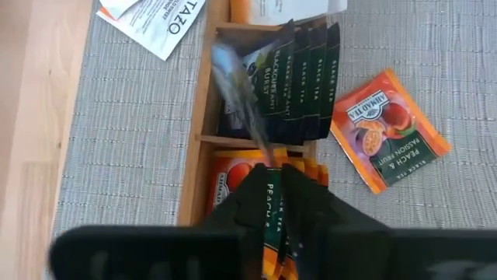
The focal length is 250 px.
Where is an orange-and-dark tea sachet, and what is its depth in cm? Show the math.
Position in the image: (389, 138)
Edges: (358, 88), (412, 171)
Apparent size = √((412 - 358)² + (171 - 88)²) = 99 px
True size ≈ 7.5 cm
Depth = focal length × true size / apparent size = 250 × 7.5 / 99 = 18.9 cm
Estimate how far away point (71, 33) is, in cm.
23.3
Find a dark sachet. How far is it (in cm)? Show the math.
Position in the image: (328, 92)
Edges: (323, 138), (335, 23)
Apparent size = √((335 - 323)² + (138 - 23)²) = 116 px
True size ≈ 6.4 cm
Depth = focal length × true size / apparent size = 250 × 6.4 / 116 = 13.8 cm
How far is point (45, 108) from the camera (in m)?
0.226
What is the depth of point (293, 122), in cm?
14.3
